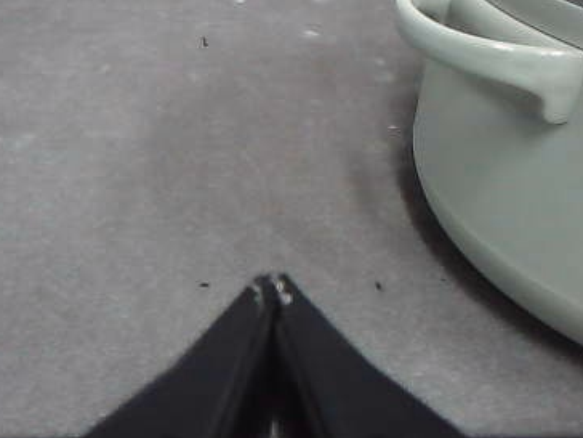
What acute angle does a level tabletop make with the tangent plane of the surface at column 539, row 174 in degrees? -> 88
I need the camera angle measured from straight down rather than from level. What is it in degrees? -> 52
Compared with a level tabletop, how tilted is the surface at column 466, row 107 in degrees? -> 86
